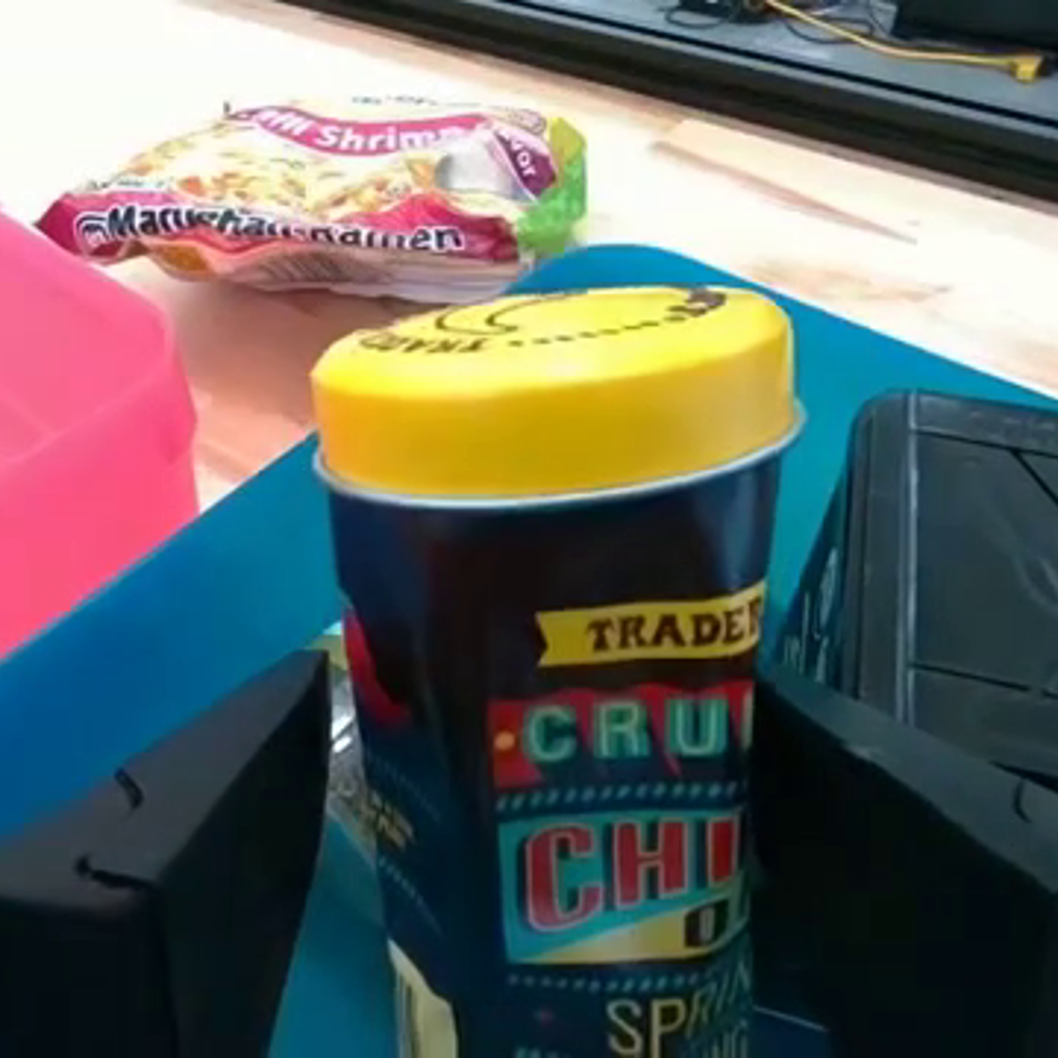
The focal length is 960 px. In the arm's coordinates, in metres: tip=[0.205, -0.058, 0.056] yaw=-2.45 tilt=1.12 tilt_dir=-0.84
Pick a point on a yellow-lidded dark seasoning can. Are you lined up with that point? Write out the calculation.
Yellow-lidded dark seasoning can: pixel (553, 427)
Going straight down, the gripper lands at: (539, 698)
Error right in the image: about 0.001 m
Error up in the image: about -0.008 m (measured in the arm's xy plane; from this camera angle, the point appears above the landing spot)
Image right, in the arm's axes = (cos(yaw), sin(yaw)) = (cos(-2.45), sin(-2.45)) = (-0.770, -0.638)
Image up, in the arm's axes = (-sin(yaw), cos(yaw)) = (0.638, -0.770)
Move = error right * image right + error up * image up = 0.001 * (-0.770, -0.638) + (-0.008) * (0.638, -0.770) = (-0.006, 0.006) m
Goal = tip + move = (0.205, -0.058) + (-0.006, 0.006) = (0.199, -0.052) m
Distance to move = sqrt((-0.006)^2 + 0.006^2) = 0.008 m
Lined up (within 0.02 m)? 0.008 < 0.02, so yes
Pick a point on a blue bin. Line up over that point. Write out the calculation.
Blue bin: pixel (227, 601)
Going straight down, the gripper lands at: (539, 698)
Error right in the image: about -0.049 m
Error up in the image: about 0.038 m
Image right, in the arm's axes = (cos(yaw), sin(yaw)) = (cos(-2.45), sin(-2.45)) = (-0.770, -0.638)
Image up, in the arm's axes = (-sin(yaw), cos(yaw)) = (0.638, -0.770)
Move = error right * image right + error up * image up = -0.049 * (-0.770, -0.638) + 0.038 * (0.638, -0.770) = (0.062, 0.002) m
Goal = tip + move = (0.205, -0.058) + (0.062, 0.002) = (0.267, -0.056) m
Distance to move = sqrt(0.062^2 + 0.002^2) = 0.062 m
Already lined up (within 0.02 m)? 0.062 >= 0.02, so no
